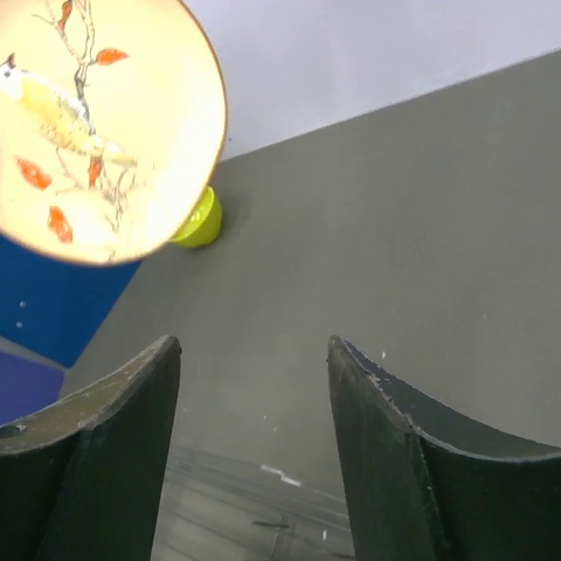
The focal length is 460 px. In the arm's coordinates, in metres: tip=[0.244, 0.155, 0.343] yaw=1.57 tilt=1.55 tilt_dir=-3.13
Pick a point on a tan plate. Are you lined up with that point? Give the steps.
Tan plate: pixel (98, 94)
Spot straight below the gripper: (480, 524)
Offset right in the image ≈ -0.106 m
Offset up in the image ≈ 0.215 m
Image right, in the arm's axes = (cos(yaw), sin(yaw)) = (cos(1.57), sin(1.57)) = (0.001, 1.000)
Image up, in the arm's axes = (-sin(yaw), cos(yaw)) = (-1.000, 0.001)
Move = offset right × image right + offset up × image up = -0.106 × (0.001, 1.000) + 0.215 × (-1.000, 0.001) = (-0.215, -0.106) m
New position = tip + move = (0.244, 0.155) + (-0.215, -0.106) = (0.029, 0.049) m
Length of the move = √((-0.215)² + (-0.106)²) = 0.240 m
Lined up (within 0.02 m)? 0.240 ≥ 0.02, so no
